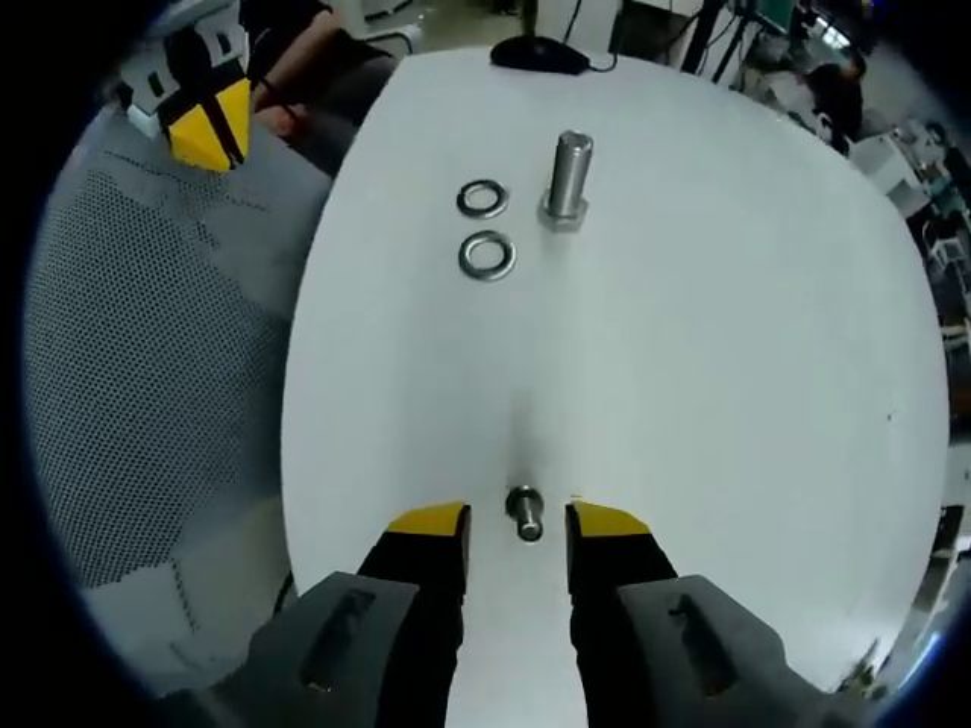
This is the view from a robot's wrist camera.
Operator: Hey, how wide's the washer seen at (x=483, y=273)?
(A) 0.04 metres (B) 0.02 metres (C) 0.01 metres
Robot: A
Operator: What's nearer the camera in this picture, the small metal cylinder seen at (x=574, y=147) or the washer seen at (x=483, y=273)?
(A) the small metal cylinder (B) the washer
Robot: A
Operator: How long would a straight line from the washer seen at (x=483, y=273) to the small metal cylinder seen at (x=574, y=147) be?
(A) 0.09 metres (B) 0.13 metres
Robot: A
